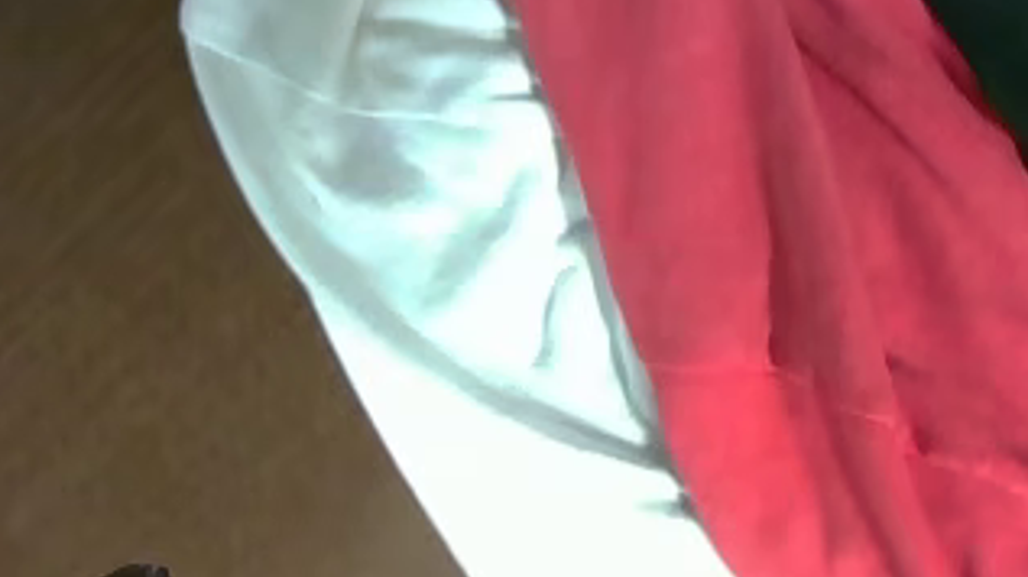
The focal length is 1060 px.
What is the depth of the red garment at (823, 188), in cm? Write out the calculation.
Actual span ≈ 8.5 cm
Opposite edges: (616, 293), (981, 109)
Span in pixels = √((981 - 616)² + (293 - 109)²) = 409 px
Depth = focal length × actual span / span in pixels = 1060 × 8.5 / 409 = 22.0 cm
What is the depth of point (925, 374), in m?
0.225
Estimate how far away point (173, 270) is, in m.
0.254
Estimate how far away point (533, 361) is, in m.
0.242
